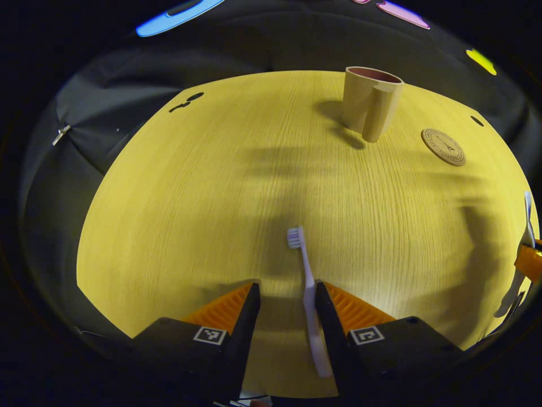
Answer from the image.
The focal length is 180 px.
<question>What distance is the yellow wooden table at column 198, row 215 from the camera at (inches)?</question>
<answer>about 7.9 inches</answer>
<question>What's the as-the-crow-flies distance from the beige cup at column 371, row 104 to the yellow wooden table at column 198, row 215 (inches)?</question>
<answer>about 9.6 inches</answer>
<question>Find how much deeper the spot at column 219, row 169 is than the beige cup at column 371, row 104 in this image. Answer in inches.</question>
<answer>about 3.0 inches</answer>
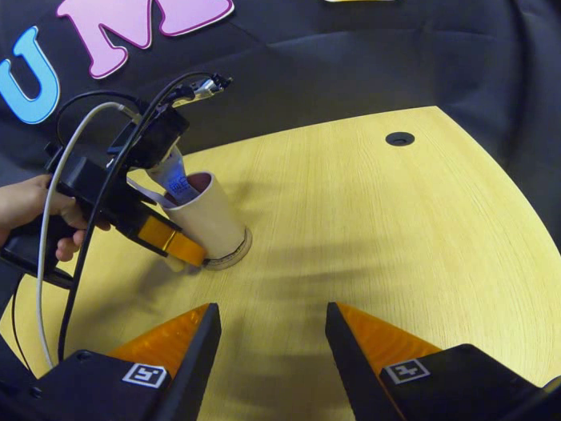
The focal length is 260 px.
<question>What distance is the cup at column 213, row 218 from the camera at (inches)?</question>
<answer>about 11.3 inches</answer>
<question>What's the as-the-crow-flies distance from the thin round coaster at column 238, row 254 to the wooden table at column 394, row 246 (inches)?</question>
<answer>about 7.5 inches</answer>
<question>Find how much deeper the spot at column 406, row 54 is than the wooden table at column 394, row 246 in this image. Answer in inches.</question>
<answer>about 4.5 inches</answer>
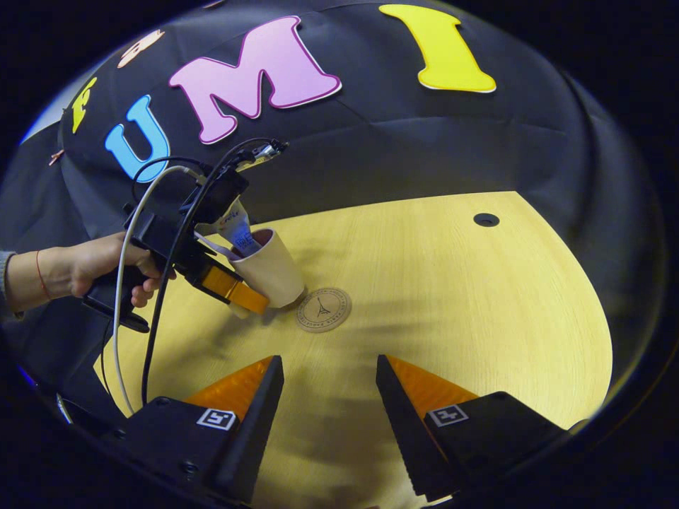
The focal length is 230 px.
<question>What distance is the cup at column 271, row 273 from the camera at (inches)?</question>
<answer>about 11.2 inches</answer>
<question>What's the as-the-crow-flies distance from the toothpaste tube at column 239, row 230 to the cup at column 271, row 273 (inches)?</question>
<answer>about 3.0 inches</answer>
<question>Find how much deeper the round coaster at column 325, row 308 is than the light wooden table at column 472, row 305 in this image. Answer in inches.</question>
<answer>about 2.8 inches</answer>
